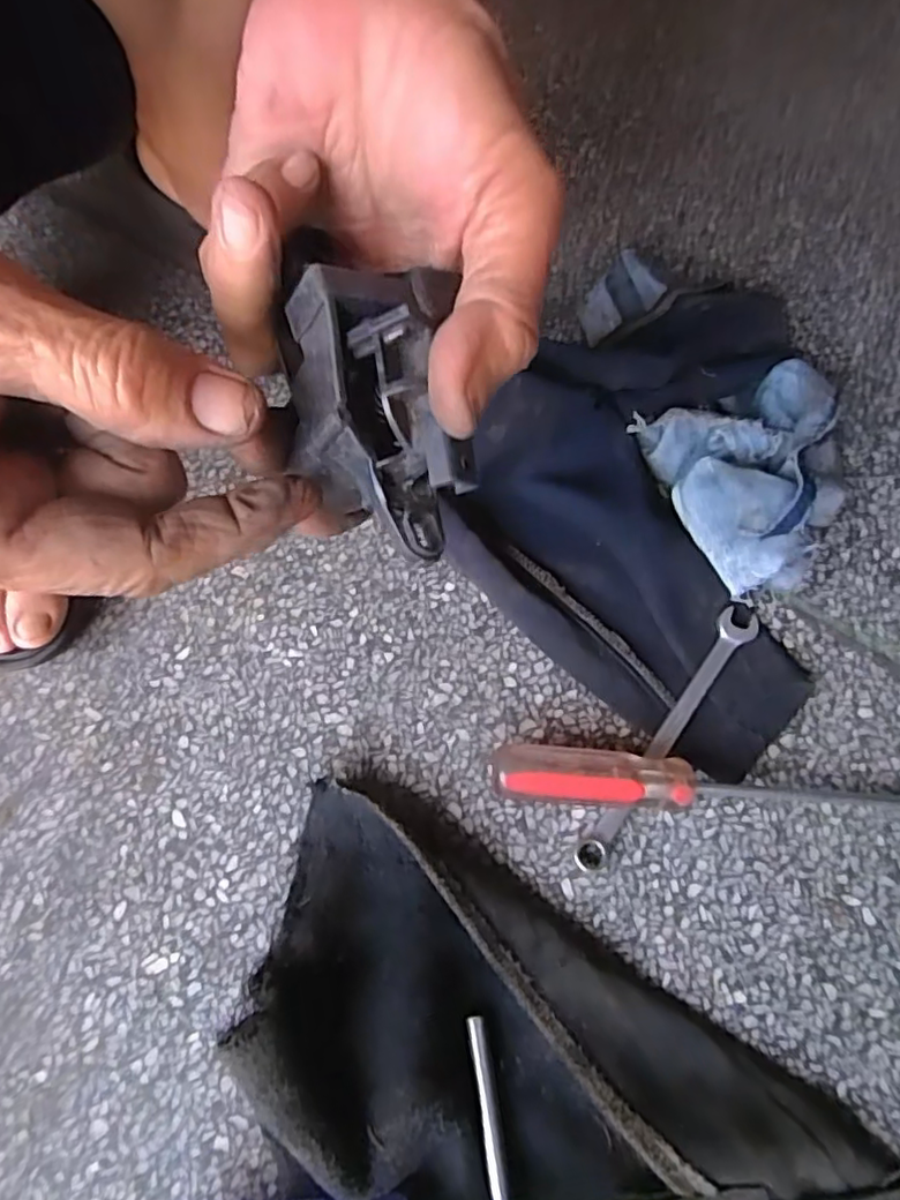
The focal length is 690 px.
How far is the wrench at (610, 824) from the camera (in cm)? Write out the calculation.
Opposite edges: (751, 606), (578, 865)
True size across the line of sight ≈ 15.7 cm
Size in the image = sqrt((751 - 578)^2 + (865 - 606)^2) = 311 px
Distance from the camera = focal length * true size / size in the image = 690 * 15.7 / 311 = 34.8 cm
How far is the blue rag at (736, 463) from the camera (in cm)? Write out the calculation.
Opposite edges: (724, 398), (792, 590)
True size across the line of sight ≈ 10.7 cm
Size in the image = sqrt((792 - 724)^2 + (590 - 398)^2) = 204 px
Distance from the camera = focal length * true size / size in the image = 690 * 10.7 / 204 = 36.2 cm
